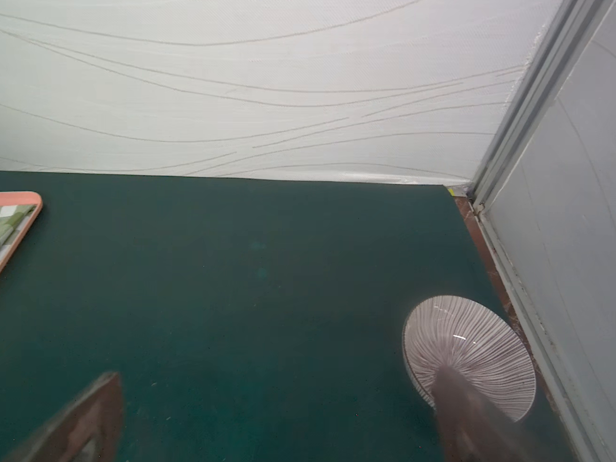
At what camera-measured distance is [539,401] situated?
14.59 inches

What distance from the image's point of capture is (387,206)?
1.793ft

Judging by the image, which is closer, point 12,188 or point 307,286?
point 307,286

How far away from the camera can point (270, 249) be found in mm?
463

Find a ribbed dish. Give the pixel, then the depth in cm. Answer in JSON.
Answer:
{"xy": [467, 340], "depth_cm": 37.0}

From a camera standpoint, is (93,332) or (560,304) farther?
(560,304)

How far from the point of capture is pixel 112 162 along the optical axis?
53.0cm

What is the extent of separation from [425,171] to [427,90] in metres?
0.132

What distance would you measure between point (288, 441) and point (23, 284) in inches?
15.07

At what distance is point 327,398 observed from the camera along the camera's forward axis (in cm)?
34.8

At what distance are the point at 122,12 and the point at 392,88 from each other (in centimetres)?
37.8

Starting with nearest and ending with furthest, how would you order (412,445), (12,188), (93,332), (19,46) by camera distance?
(412,445) < (93,332) < (19,46) < (12,188)

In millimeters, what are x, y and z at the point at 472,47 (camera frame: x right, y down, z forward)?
(209, -223, 427)

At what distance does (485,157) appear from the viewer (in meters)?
0.539

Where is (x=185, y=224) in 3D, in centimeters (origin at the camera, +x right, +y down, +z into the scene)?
(-19.2, -1.0, 47.5)

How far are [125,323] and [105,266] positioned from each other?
0.094 m

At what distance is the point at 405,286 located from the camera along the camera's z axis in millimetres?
450

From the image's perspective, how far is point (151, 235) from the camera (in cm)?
45.6
